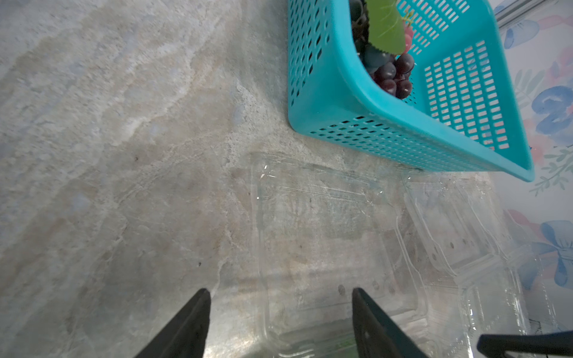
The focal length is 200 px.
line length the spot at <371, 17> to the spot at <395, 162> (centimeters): 20.9
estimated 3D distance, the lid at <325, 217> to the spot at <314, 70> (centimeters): 12.8
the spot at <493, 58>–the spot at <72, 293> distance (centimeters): 51.7
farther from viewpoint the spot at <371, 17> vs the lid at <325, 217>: lid at <325, 217>
